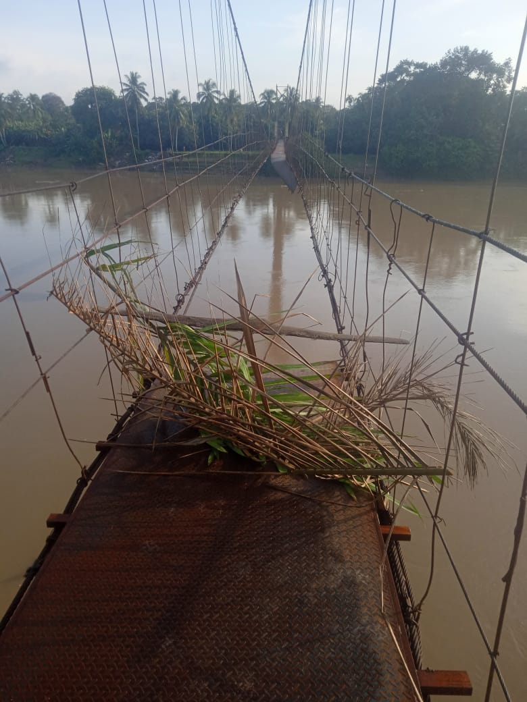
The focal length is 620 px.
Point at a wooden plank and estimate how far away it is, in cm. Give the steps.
Position in the image: (444, 682)
Endpoints: (417, 679), (471, 685)
Span in the image = sqrt((471 - 417)**2 + (685 - 679)**2) = 54 px
Real span ~ 16.2 cm
Depth = focal length * real span / span in the image = 620 * 16.2 / 54 = 186.0 cm
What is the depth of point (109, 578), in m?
2.046
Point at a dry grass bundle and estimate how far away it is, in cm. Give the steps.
Position in the image: (265, 391)
Endpoints: (54, 293), (475, 472)
Span in the image = sqrt((475 - 54)**2 + (472 - 293)**2) = 457 px
Real span ~ 190.3 cm
Depth = focal length * real span / span in the image = 620 * 190.3 / 457 = 258.2 cm
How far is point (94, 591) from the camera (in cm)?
201.1
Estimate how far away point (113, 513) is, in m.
2.301
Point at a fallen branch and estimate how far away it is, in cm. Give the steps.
Position in the image: (255, 327)
Endpoints: (99, 312), (407, 343)
Span in the image = sqrt((407 - 99)**2 + (343 - 312)**2) = 310 px
Real span ~ 151.9 cm
Depth = focal length * real span / span in the image = 620 * 151.9 / 310 = 303.8 cm
